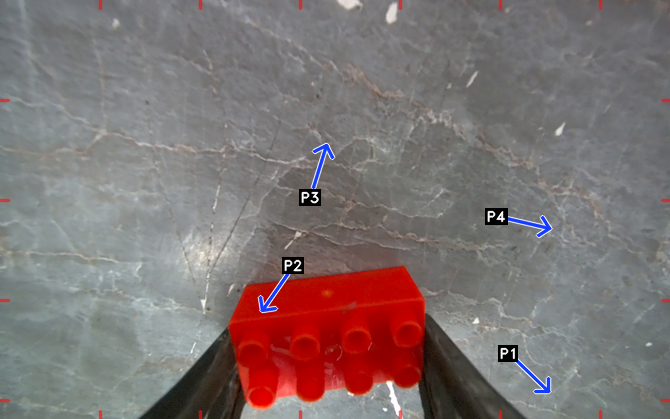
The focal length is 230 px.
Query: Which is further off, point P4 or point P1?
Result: point P1
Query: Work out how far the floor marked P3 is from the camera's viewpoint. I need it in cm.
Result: 8.1 centimeters
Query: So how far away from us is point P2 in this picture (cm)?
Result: 7.6 centimeters
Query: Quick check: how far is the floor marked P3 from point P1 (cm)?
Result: 15.8 centimeters
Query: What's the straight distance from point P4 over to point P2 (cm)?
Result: 11.4 centimeters
